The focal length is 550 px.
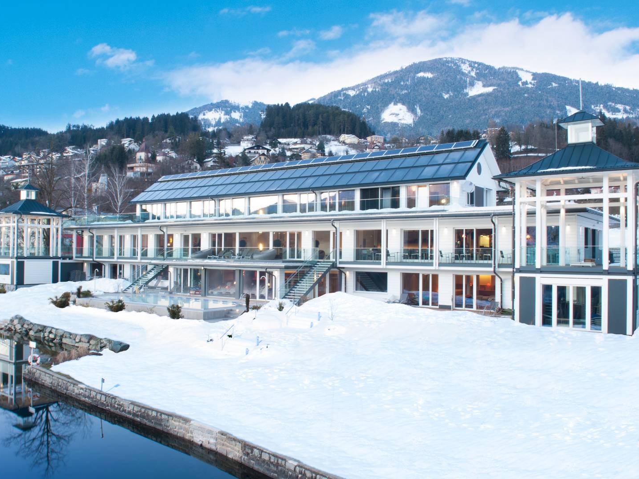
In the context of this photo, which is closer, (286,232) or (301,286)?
(301,286)

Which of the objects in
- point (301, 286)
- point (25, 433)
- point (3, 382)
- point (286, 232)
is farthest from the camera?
point (286, 232)

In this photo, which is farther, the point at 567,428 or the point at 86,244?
the point at 86,244

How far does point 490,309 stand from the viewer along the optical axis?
2439 centimetres

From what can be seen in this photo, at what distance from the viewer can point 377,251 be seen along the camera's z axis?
28.7 m

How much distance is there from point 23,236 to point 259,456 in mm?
38618

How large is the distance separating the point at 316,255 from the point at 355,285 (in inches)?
105

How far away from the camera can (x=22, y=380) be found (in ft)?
61.1

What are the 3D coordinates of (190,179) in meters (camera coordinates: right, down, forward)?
(-10.13, -4.69, 42.87)

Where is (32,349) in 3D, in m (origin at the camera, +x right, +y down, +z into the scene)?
(-10.52, 4.04, 19.60)

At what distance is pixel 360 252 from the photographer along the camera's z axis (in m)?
29.2

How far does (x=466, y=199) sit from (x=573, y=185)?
24.5ft

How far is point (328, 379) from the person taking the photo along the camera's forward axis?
583 inches

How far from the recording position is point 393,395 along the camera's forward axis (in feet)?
44.1

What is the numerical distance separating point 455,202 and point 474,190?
2411 millimetres

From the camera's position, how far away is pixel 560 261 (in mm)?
20748

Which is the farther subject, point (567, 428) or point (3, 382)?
point (3, 382)

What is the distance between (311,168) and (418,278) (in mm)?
12411

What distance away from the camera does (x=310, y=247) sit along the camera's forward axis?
103 ft

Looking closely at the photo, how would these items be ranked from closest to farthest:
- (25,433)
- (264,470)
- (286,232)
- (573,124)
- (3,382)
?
(264,470) < (25,433) < (3,382) < (573,124) < (286,232)

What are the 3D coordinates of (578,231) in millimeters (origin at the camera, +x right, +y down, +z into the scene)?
(11237, -337, 24886)

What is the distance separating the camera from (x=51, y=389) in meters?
17.0

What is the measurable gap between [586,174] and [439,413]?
11955mm
